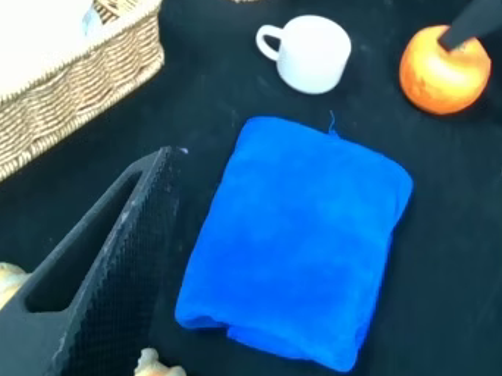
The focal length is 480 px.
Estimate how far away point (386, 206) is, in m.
0.319
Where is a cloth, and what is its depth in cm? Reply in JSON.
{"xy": [292, 241], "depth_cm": 28.8}
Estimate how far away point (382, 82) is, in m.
0.418
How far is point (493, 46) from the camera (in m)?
0.478
